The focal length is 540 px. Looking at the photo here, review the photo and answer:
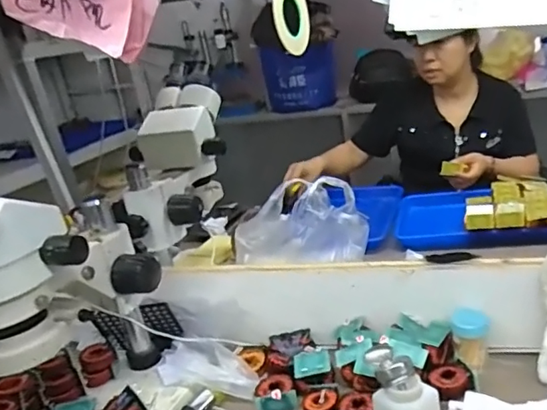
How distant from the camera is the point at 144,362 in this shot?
0.81 metres

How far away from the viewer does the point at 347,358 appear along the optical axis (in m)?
0.68

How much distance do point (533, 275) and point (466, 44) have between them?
876 millimetres

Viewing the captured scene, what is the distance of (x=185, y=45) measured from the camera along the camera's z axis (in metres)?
2.59

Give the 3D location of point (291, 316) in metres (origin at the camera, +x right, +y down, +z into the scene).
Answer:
(0.030, 0.165, 0.786)

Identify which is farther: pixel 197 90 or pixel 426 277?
pixel 197 90

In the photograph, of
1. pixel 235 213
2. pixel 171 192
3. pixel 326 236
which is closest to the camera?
pixel 326 236

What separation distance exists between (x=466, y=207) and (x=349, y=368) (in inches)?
21.35

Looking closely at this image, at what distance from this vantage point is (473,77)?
1421 millimetres

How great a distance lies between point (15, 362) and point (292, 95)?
187.8 centimetres

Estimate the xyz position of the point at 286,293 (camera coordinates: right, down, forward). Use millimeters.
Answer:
(22, 131, 792)

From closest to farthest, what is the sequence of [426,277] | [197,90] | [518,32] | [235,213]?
[426,277] < [197,90] < [235,213] < [518,32]

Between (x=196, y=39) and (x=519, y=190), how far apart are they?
6.103 ft

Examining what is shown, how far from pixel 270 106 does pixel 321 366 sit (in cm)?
186.5

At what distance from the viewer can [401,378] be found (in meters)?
0.53

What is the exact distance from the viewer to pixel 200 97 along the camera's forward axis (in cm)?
105.5

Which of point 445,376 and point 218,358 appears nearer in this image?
point 445,376

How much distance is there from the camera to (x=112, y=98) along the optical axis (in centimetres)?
284.1

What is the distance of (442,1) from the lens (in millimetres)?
352

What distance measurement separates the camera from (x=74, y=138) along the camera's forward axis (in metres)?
2.58

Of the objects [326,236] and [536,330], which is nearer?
[536,330]

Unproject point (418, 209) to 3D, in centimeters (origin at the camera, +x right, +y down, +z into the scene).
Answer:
(32.9, 1.1, 117.5)

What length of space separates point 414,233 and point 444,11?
78.2 centimetres
